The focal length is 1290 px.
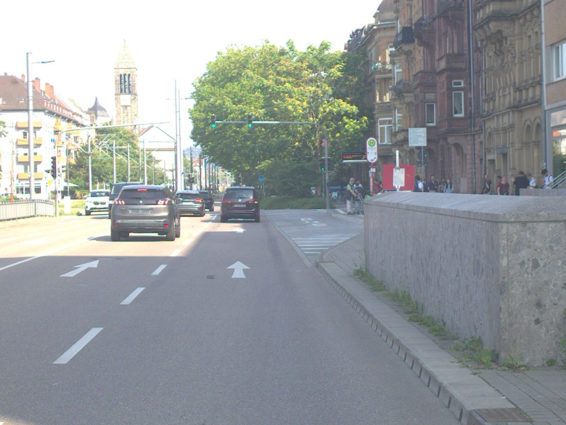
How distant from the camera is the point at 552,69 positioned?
56595mm

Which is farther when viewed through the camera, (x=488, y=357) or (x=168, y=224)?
(x=168, y=224)

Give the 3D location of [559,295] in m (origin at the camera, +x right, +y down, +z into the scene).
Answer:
(2.15, 0.65, 10.09)

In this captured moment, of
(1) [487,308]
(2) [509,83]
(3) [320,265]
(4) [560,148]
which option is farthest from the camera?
(2) [509,83]

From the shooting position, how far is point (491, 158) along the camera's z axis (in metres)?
71.9

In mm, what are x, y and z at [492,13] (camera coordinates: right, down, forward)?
(10352, -9768, 64080)

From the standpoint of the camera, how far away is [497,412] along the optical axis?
329 inches

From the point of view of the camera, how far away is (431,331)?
13.1 m

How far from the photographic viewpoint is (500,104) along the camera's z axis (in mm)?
68469

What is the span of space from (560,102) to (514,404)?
4821 cm

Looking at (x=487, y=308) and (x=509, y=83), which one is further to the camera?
(x=509, y=83)

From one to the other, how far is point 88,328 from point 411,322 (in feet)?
11.8

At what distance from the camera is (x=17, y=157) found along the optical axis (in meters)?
64.2

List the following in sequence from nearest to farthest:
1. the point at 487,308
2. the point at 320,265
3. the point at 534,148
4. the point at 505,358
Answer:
the point at 505,358, the point at 487,308, the point at 320,265, the point at 534,148

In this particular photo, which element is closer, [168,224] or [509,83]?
[168,224]

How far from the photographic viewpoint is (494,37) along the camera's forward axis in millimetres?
64183

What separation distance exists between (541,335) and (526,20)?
172 ft

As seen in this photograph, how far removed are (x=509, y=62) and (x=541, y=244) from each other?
55.6 m

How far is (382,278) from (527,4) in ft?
143

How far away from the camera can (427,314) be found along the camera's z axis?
1448cm

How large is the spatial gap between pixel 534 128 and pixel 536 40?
13.1 feet

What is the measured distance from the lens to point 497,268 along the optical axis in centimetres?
1066

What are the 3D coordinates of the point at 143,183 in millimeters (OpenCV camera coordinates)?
(-3993, -817, 37042)
